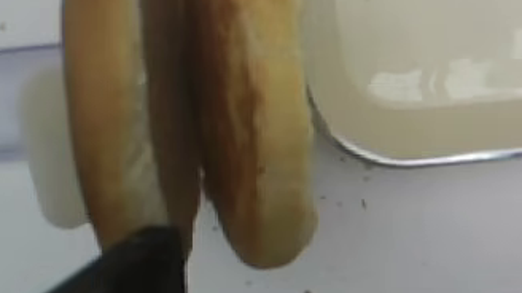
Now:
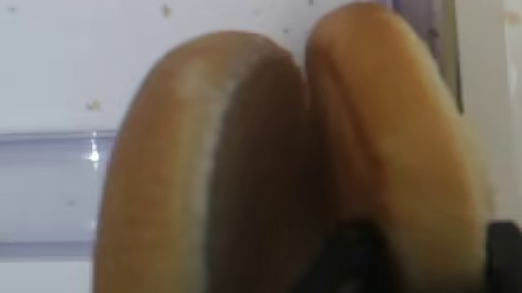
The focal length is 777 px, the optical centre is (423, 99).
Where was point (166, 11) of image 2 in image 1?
out of view
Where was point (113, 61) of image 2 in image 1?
out of view
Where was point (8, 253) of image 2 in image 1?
out of view
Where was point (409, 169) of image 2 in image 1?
out of view
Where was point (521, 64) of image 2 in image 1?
out of view
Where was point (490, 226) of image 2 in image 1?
on the gripper
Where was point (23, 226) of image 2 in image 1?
out of view
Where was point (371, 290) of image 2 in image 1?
on the gripper
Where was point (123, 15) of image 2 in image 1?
out of view
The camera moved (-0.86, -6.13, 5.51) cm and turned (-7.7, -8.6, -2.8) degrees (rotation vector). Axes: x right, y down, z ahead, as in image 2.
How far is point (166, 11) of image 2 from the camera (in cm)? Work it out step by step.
Same point in image 1: out of view, so can't triangulate
Depth by eye ≈ 17.7 cm
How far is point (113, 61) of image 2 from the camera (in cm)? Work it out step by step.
Same point in image 1: out of view, so can't triangulate
Depth by eye ≈ 18.3 cm
